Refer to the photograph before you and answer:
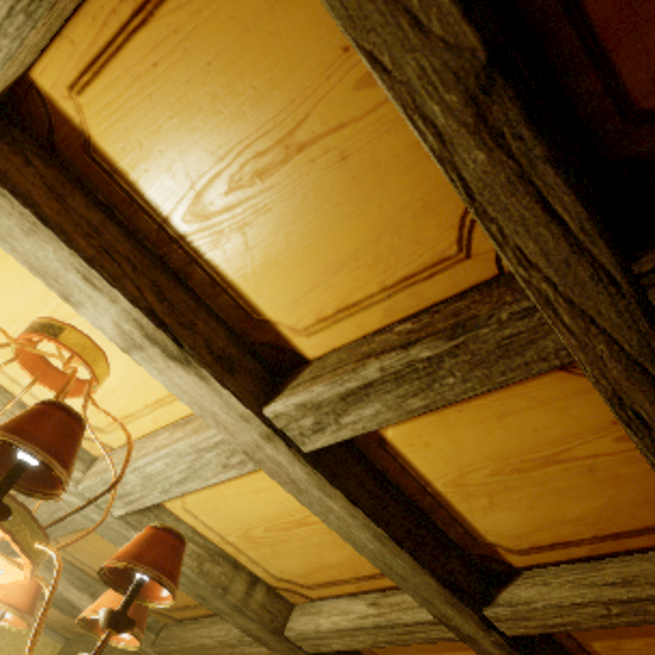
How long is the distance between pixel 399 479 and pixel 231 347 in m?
0.53

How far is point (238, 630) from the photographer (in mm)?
2536

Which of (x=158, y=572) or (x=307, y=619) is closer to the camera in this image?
(x=158, y=572)

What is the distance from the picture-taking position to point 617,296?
0.99 metres

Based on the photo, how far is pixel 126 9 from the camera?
1.15 metres

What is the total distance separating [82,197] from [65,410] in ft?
1.40

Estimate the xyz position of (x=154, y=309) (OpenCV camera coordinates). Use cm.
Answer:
(-32, -3, 142)

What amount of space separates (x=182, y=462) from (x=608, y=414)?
1038 mm

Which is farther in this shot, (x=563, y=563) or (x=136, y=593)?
(x=563, y=563)

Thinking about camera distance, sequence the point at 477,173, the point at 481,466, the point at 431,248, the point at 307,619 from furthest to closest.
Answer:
1. the point at 307,619
2. the point at 481,466
3. the point at 431,248
4. the point at 477,173

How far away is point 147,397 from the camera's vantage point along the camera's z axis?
6.00 ft

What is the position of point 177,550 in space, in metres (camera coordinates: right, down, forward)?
(-0.29, 0.45, 1.38)

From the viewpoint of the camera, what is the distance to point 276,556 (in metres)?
2.19

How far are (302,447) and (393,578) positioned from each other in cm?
52

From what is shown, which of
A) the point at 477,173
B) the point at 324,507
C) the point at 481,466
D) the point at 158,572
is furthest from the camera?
the point at 324,507

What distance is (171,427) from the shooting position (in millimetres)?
1862

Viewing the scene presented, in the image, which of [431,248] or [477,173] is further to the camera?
[431,248]

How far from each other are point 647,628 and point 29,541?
1.57 metres

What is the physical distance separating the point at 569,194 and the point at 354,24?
34 centimetres

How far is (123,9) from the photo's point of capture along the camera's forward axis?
1.15 meters

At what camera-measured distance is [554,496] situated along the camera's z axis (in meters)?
1.52

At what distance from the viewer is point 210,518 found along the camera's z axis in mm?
2164

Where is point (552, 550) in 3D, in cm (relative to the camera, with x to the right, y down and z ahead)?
(58, 58, 166)
